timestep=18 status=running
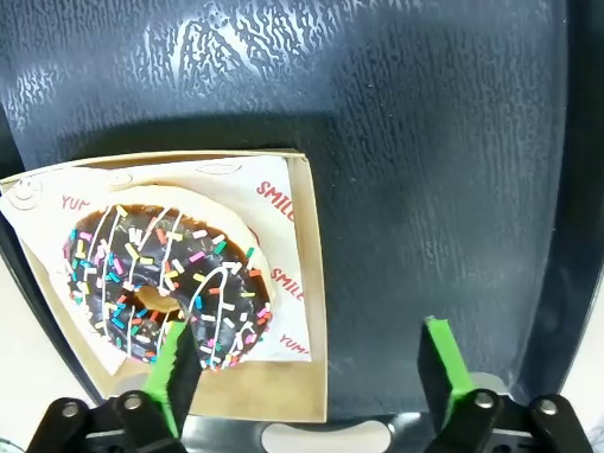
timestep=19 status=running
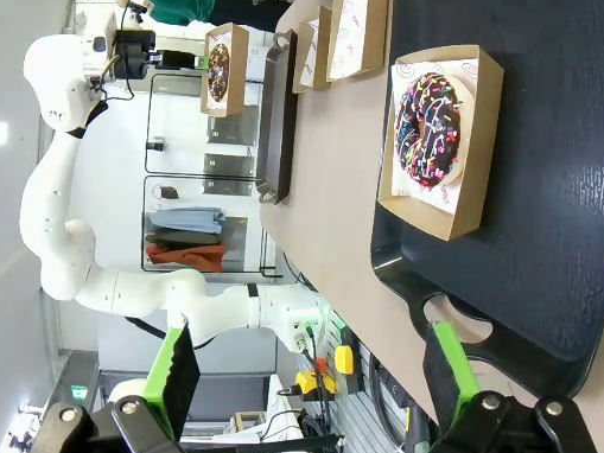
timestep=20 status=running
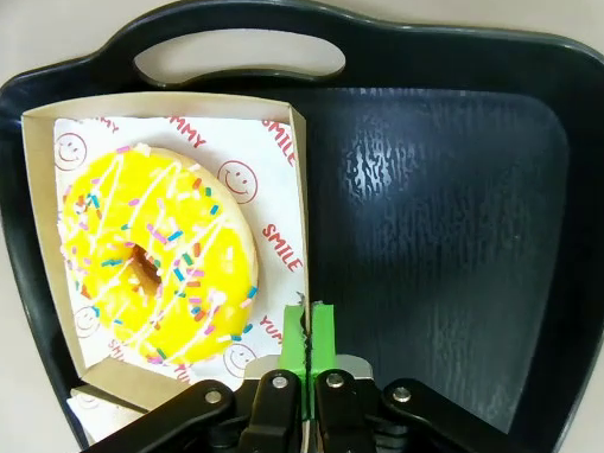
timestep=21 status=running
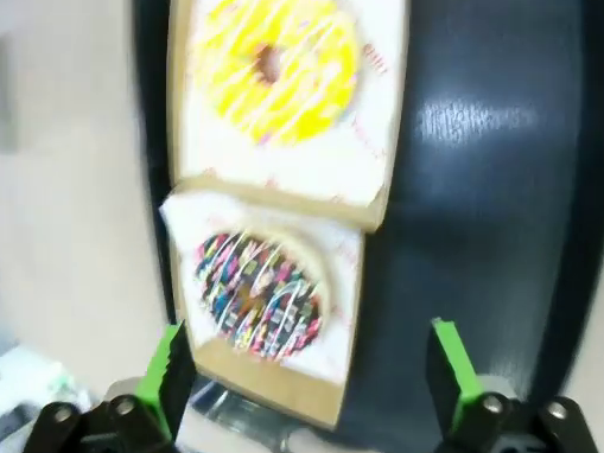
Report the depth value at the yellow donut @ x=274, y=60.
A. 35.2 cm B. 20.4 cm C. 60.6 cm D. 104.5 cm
B
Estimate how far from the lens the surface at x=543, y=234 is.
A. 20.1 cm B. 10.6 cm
A
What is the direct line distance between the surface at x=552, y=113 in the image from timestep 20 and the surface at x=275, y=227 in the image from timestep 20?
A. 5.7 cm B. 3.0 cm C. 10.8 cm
C
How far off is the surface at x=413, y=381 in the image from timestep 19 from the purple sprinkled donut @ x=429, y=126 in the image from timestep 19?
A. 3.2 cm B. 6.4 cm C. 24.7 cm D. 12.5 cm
C
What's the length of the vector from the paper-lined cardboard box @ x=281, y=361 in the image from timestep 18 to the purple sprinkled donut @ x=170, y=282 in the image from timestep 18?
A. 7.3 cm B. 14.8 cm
A
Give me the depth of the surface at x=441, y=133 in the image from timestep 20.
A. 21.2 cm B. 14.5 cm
B
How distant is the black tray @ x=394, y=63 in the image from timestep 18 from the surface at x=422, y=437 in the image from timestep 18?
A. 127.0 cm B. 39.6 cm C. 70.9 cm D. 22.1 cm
D
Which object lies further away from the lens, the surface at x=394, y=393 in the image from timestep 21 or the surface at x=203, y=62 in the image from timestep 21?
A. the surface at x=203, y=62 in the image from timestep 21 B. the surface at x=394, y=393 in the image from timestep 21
B
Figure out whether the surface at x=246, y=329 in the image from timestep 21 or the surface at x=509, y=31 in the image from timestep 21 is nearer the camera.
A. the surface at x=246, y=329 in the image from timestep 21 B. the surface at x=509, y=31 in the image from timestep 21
B
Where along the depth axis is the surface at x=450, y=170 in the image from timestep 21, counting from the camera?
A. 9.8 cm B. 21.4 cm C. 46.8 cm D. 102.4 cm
B
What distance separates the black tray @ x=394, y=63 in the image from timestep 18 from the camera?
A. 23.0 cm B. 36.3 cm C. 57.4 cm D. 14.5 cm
D
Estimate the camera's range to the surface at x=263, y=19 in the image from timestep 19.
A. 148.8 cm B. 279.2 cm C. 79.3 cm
B
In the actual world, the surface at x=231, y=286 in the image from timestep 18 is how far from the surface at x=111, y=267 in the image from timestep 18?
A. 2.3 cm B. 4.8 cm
B
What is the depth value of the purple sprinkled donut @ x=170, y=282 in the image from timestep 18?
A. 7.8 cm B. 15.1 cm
B
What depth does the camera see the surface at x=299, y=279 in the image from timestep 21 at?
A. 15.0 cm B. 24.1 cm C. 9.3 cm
B
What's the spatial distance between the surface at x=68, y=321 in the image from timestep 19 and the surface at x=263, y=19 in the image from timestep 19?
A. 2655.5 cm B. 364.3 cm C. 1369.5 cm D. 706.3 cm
B
